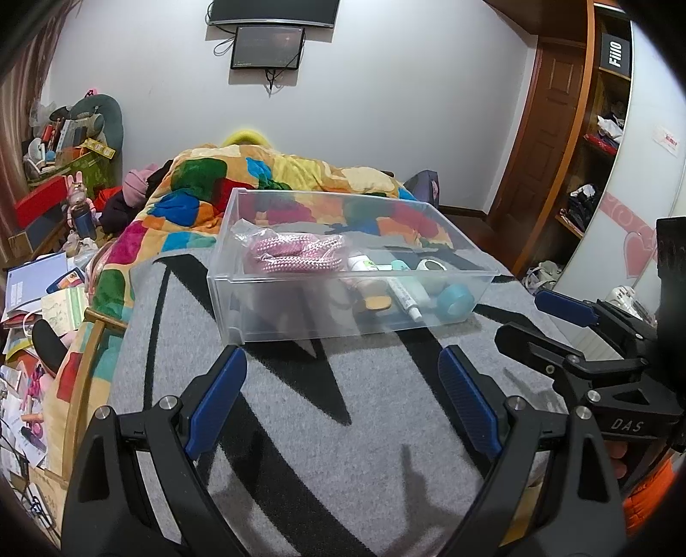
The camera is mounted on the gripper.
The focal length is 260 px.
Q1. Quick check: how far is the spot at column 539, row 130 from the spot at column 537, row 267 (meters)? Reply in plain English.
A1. Roughly 1.27 meters in a straight line.

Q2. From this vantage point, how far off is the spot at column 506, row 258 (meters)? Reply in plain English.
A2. About 1.84 meters from the camera.

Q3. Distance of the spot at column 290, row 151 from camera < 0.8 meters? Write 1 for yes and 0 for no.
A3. 0

